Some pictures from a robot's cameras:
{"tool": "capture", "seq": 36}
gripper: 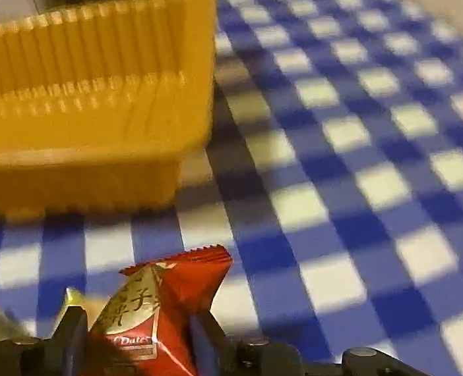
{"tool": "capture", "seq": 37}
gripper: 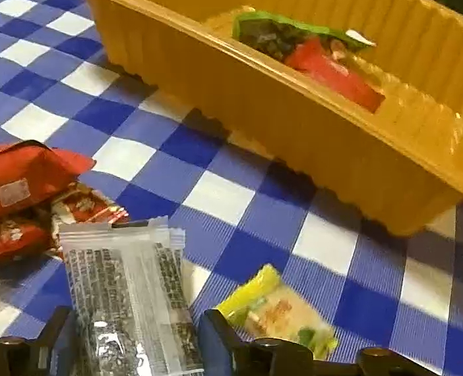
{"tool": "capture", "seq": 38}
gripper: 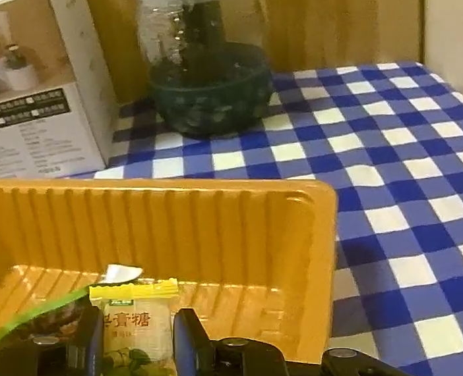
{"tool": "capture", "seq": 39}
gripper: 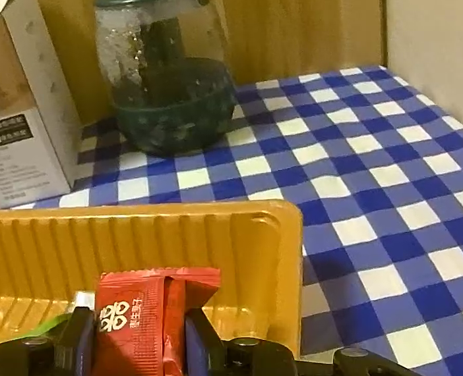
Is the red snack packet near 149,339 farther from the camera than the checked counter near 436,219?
No
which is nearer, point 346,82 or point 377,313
Point 377,313
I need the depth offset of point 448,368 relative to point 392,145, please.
-7.7 inches
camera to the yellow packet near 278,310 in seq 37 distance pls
7.2 inches
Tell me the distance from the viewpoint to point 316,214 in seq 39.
15.0 inches
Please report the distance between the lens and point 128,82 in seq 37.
11.6 inches
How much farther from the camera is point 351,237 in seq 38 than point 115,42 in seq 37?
2.4 inches
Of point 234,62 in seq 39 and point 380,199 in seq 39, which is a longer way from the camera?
Point 234,62 in seq 39
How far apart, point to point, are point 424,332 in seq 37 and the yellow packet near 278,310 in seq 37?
2.9 inches
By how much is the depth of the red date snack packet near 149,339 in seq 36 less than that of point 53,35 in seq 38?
9.7 inches
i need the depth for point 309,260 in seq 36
9.9 inches
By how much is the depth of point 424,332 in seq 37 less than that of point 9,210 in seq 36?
3.7 inches
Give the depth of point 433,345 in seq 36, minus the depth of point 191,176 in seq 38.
-8.8 inches
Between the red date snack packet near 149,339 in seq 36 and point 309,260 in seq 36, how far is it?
5.4 inches
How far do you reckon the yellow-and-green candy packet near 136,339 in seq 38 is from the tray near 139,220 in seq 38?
7.4 inches
